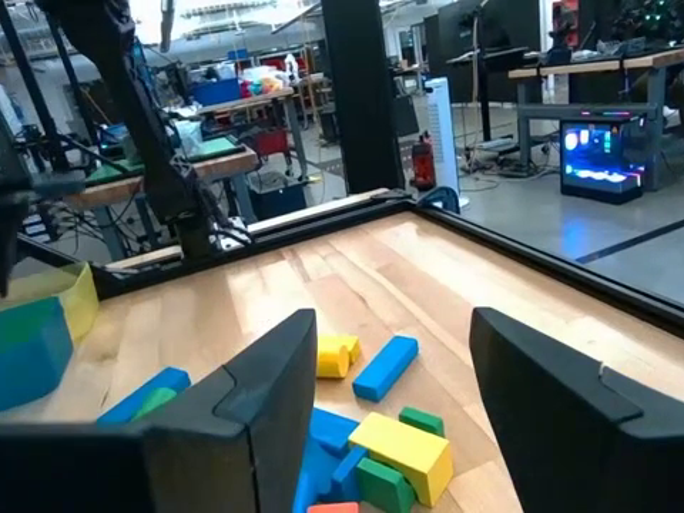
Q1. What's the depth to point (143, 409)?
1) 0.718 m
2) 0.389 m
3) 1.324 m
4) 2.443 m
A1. 2

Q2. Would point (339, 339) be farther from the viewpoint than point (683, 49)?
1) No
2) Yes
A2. 1

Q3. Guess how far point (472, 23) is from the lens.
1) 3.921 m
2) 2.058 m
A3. 1

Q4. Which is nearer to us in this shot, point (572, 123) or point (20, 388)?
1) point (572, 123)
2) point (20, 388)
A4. 2

